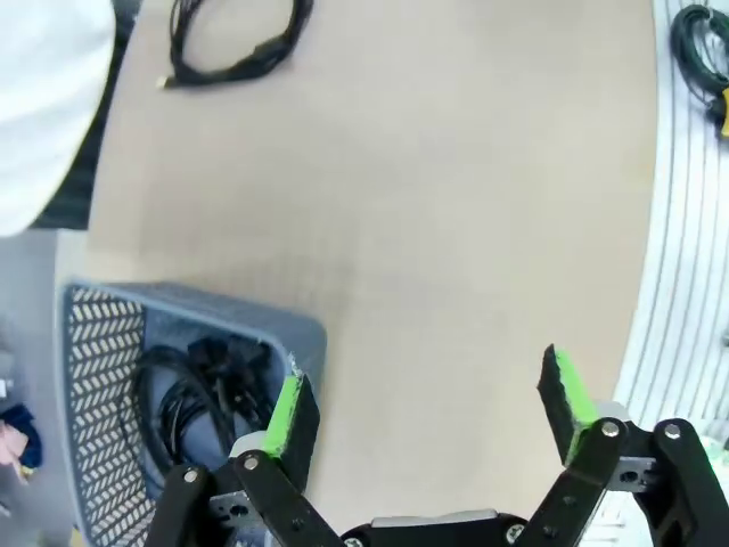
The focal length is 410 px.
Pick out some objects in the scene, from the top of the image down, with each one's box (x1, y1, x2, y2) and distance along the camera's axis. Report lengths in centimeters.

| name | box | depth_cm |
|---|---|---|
| black coiled cable | [164, 0, 313, 88] | 35.1 |
| gray plastic basket | [58, 281, 326, 547] | 34.2 |
| black coiled cable | [131, 338, 273, 477] | 34.3 |

